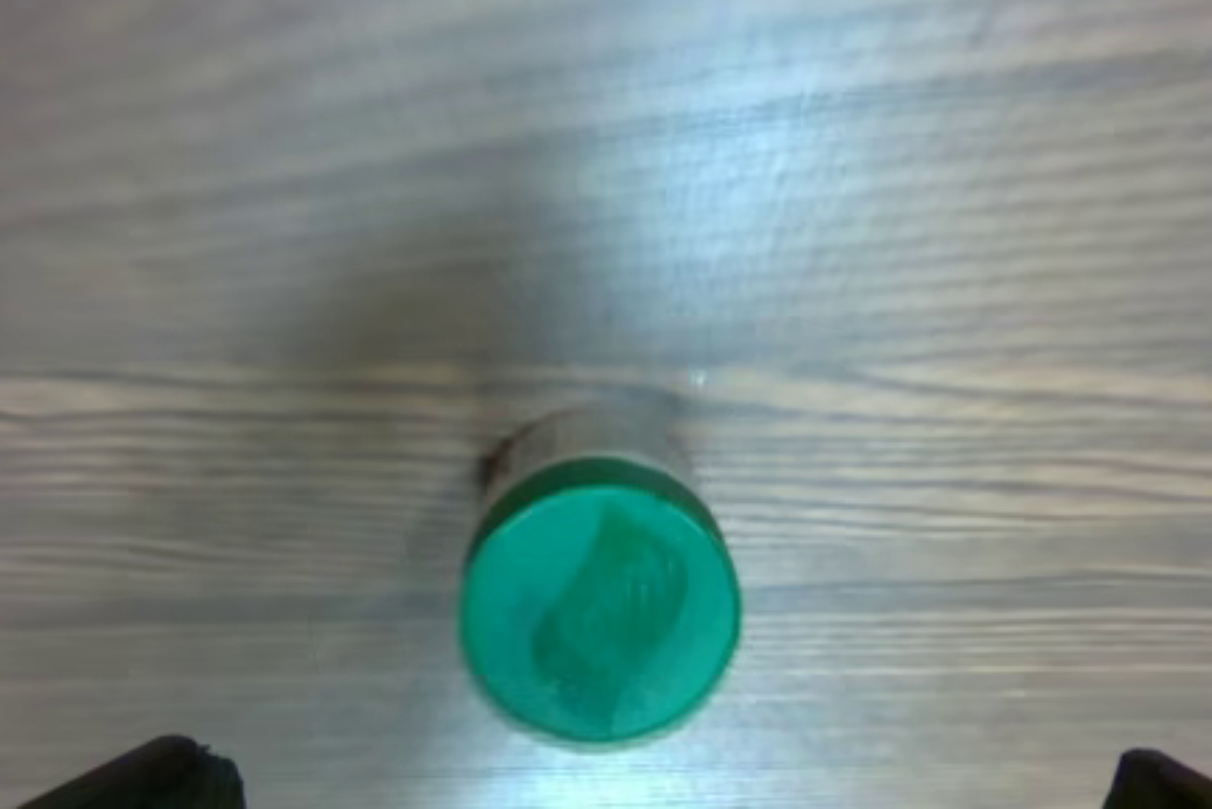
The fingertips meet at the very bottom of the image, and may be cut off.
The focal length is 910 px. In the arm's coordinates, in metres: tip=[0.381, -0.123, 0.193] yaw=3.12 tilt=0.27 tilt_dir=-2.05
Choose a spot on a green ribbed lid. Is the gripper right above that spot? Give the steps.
Green ribbed lid: pixel (600, 600)
Going straight down, the gripper lands at: (604, 508)
Error right in the picture ≈ -0.001 m
Error up in the picture ≈ -0.022 m
Picture right, in the arm's axes = (cos(yaw), sin(yaw)) = (cos(3.12), sin(3.12)) = (-1.000, 0.022)
Picture up, in the arm's axes = (-sin(yaw), cos(yaw)) = (-0.022, -1.000)
Move = error right × picture right + error up × picture up = -0.001 × (-1.000, 0.022) + (-0.022) × (-0.022, -1.000) = (0.001, 0.022) m
Goal = tip + move = (0.381, -0.123) + (0.001, 0.022) = (0.382, -0.101) m
Distance to move = √(0.001² + 0.022²) = 0.022 m
Lined up (within 0.02 m)? 0.022 ≥ 0.02, so no
